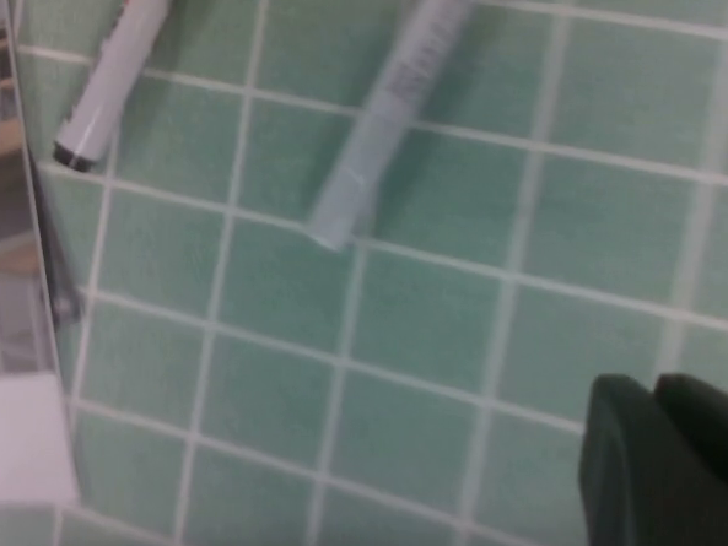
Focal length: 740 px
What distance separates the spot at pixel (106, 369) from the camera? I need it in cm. around 28.5 centimetres
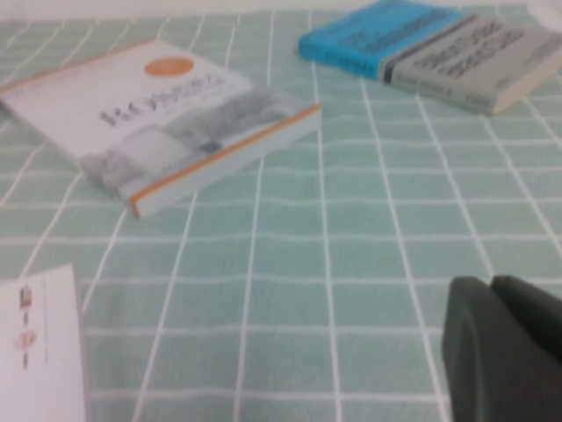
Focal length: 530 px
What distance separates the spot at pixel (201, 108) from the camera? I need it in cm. around 46.1 centimetres
